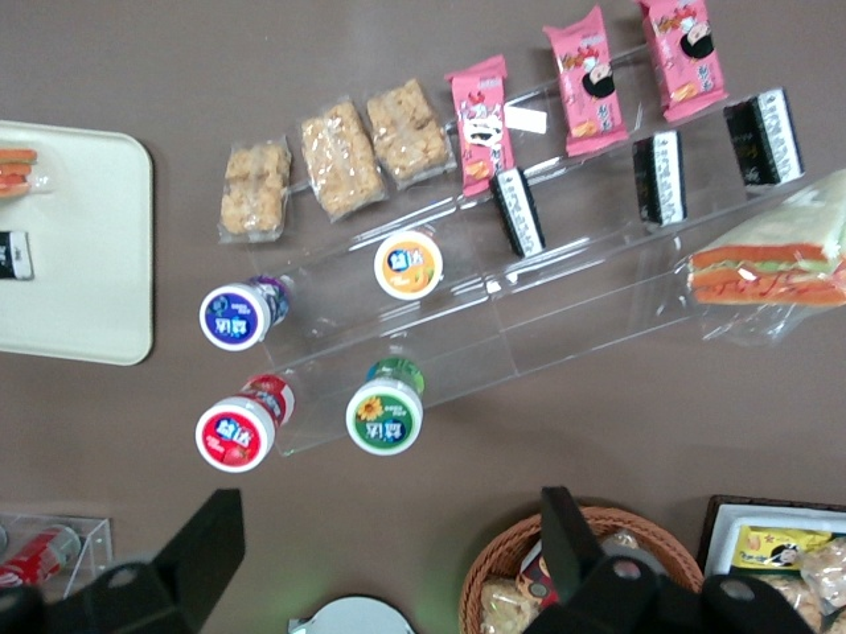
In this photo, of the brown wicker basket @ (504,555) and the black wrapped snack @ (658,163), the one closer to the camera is the black wrapped snack.
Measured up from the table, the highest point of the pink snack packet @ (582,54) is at 69 mm.
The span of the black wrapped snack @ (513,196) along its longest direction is 73 mm.
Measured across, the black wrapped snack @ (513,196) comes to 29 mm.
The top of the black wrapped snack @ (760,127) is 145 mm above the table.
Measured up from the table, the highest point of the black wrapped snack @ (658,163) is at 146 mm.
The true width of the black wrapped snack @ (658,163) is 39 mm.
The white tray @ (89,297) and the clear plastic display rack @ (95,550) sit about 337 mm from each other.
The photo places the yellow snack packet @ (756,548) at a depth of 602 mm.
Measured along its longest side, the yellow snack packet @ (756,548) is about 90 mm.
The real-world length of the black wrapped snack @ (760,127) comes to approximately 72 mm.
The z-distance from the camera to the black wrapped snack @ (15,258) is 572 mm.
